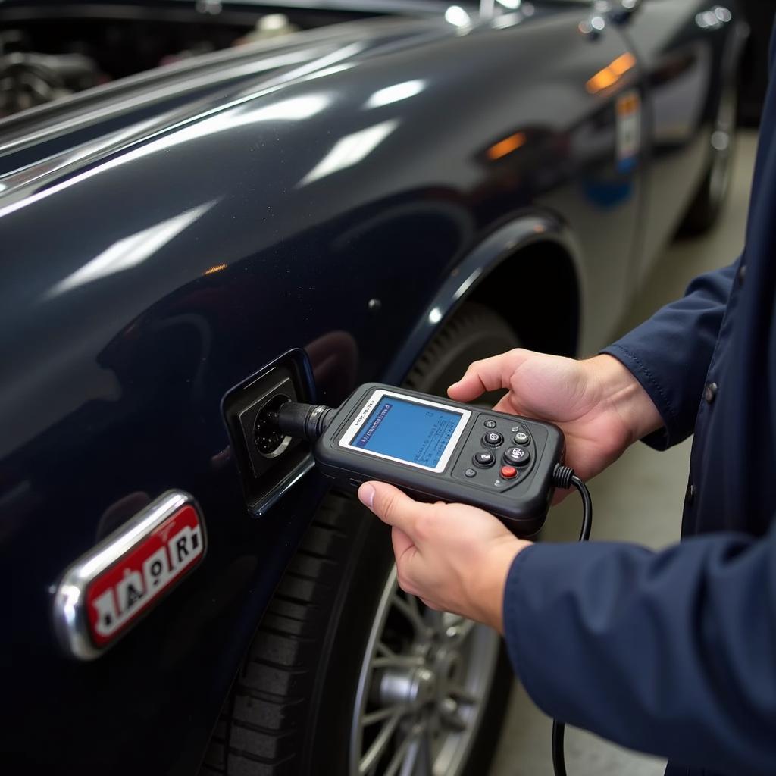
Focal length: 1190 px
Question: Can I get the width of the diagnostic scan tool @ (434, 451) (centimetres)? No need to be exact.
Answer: 7

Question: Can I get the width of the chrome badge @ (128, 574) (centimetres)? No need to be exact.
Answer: 5

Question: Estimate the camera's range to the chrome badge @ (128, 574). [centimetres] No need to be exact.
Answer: 78

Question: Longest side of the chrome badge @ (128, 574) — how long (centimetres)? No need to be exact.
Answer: 13

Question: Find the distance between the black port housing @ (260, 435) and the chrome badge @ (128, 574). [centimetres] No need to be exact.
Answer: 16

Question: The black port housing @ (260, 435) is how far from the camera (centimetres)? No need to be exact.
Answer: 88

